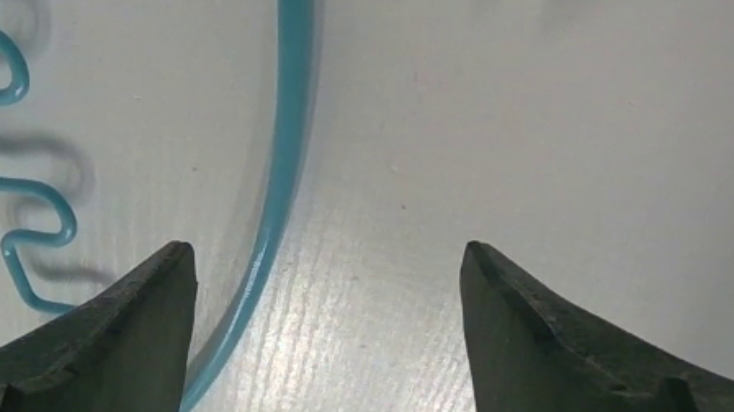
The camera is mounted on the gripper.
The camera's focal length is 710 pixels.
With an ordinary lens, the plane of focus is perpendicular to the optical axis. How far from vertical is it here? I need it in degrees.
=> 56
